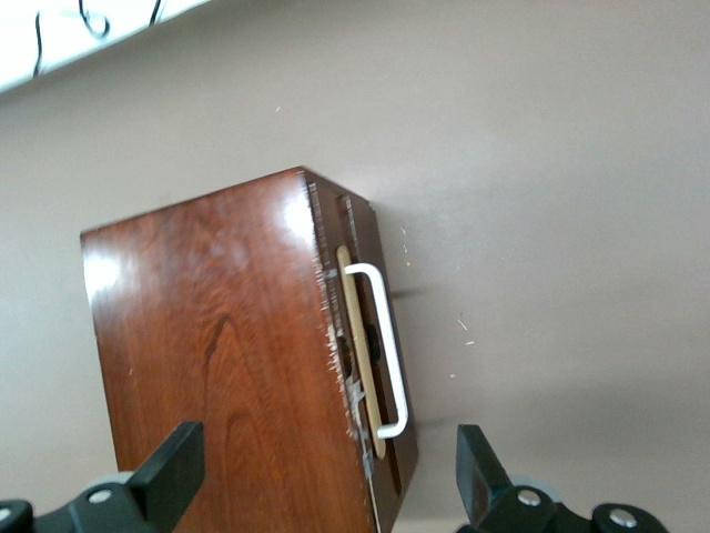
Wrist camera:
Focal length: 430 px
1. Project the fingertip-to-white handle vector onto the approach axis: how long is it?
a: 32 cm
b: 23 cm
b
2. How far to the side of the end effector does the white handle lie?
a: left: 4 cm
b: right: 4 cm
b
